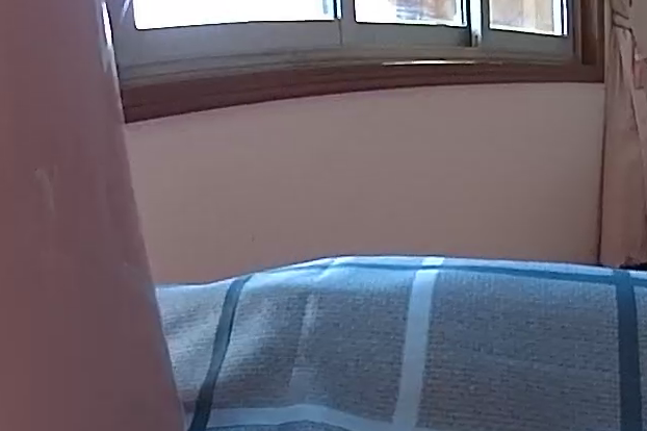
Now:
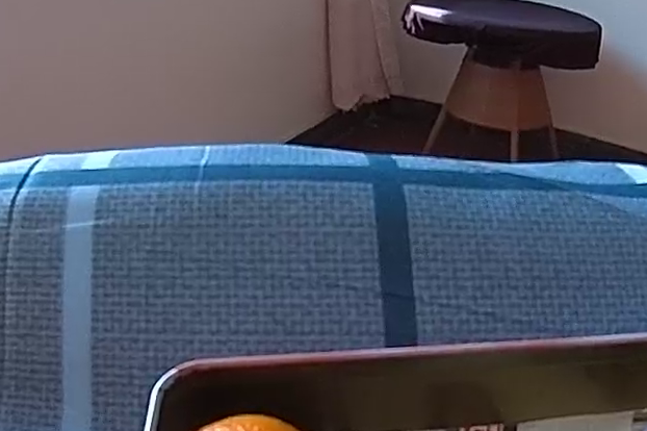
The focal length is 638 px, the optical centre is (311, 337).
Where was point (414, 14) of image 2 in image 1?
out of view
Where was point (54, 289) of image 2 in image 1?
out of view
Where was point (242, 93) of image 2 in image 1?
[531, 242]
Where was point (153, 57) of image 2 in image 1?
[466, 196]
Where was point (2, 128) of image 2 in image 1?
[338, 238]
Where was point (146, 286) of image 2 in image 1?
out of view
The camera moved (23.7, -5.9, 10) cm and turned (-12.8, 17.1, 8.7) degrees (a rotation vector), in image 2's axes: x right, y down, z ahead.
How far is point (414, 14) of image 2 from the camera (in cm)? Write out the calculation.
In image 1: out of view, so can't triangulate
Depth ≈ 164.3 cm
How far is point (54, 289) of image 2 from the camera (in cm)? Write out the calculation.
In image 1: out of view, so can't triangulate
Depth ≈ 20.0 cm
